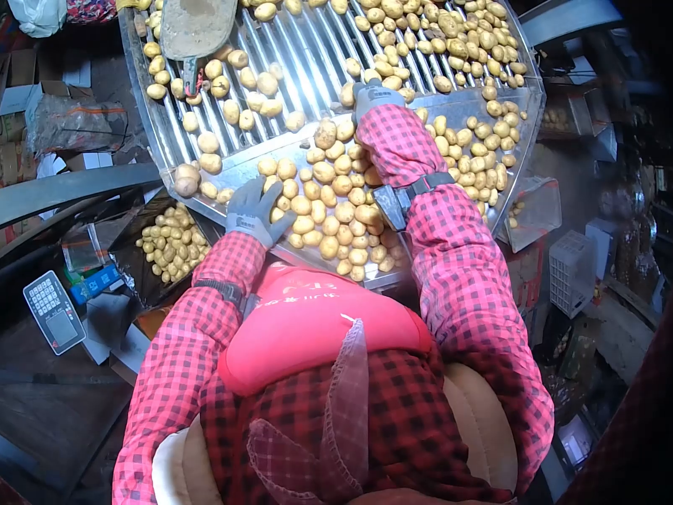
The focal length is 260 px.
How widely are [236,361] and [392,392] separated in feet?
0.502

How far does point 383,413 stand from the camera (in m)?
0.129

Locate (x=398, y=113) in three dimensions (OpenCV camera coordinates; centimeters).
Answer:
(10.0, -20.9, 34.7)

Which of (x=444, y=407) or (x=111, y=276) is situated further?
(x=111, y=276)

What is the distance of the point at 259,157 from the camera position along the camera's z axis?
51.0 cm

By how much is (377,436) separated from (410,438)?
0.063 feet

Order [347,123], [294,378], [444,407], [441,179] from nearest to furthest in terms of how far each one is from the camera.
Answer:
[444,407], [294,378], [441,179], [347,123]

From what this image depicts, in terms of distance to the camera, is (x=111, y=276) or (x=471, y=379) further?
(x=111, y=276)

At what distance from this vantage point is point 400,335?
0.236 m

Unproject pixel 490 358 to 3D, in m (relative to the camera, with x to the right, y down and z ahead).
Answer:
(0.147, 0.097, 0.196)

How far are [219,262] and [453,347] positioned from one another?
372 millimetres

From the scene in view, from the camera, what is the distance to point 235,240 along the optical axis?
0.452 m

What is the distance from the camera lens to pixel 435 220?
0.324 m

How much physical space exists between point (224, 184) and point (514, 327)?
1.889 ft

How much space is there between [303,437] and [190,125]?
576 mm

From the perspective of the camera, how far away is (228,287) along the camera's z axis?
400mm

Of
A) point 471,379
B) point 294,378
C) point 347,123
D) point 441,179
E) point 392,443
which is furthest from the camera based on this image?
point 347,123

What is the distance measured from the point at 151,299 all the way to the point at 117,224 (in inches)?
19.25

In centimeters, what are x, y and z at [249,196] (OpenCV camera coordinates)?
(-17.0, -11.1, 48.3)

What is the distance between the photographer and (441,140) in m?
0.499

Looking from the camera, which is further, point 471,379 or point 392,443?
point 471,379

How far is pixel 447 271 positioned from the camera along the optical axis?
298mm

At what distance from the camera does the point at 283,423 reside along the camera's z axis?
0.129 metres
